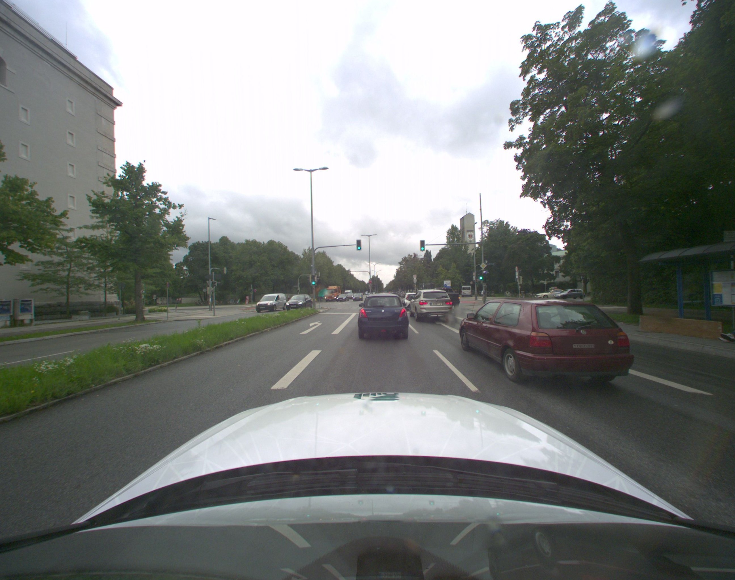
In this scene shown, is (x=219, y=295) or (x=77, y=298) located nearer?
(x=77, y=298)

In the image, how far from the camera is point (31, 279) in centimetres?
2030

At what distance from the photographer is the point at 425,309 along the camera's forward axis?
13428mm

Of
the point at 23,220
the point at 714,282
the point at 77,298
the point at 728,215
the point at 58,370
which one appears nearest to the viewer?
the point at 58,370

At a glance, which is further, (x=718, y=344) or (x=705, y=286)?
(x=705, y=286)

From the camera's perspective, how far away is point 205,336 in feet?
25.2

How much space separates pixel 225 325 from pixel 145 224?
1588 centimetres

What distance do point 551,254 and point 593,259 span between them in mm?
34754

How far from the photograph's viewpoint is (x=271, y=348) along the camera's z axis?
7.61 metres

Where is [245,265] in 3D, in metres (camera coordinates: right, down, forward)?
(-29.39, -5.21, 63.47)

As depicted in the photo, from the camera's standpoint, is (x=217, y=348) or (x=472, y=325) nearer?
(x=472, y=325)

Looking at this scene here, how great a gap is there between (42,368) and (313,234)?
21159mm

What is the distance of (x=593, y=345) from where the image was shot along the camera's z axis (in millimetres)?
3929

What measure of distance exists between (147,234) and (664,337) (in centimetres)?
2563

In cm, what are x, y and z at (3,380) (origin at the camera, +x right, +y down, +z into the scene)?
(-481, 118, 358)

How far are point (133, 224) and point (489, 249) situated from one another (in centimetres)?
5897

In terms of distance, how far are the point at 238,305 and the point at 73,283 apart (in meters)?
35.7

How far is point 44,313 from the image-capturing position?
21529 mm

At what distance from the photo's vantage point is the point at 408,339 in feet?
29.0

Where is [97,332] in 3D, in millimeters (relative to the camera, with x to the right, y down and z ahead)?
(-14969, 2393, 14960)

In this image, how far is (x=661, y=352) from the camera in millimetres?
6697

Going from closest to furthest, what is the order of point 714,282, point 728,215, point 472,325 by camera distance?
point 472,325 → point 714,282 → point 728,215

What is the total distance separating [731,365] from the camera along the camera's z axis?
17.7 ft
